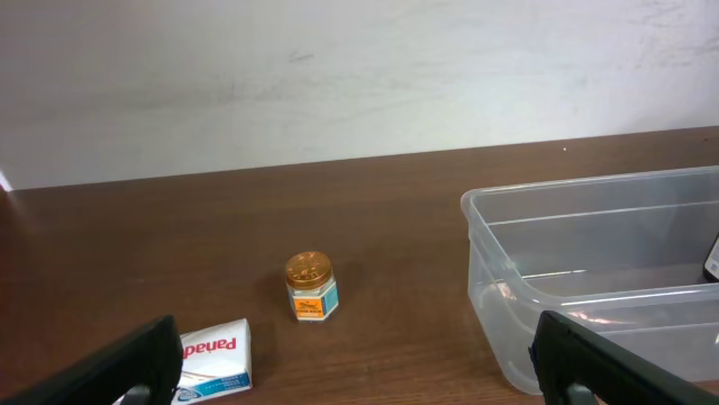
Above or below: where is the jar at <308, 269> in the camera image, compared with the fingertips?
Above.

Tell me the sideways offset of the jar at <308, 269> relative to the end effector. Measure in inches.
1.7 inches left.

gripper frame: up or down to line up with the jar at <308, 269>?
Down.

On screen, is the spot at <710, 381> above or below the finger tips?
Below.

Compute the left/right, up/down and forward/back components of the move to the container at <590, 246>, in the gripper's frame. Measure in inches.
8.1 inches right, 4.2 inches down, 8.0 inches forward.

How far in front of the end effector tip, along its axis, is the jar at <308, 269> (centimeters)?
17.3 centimeters.

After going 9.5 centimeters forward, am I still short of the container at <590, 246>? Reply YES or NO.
YES.

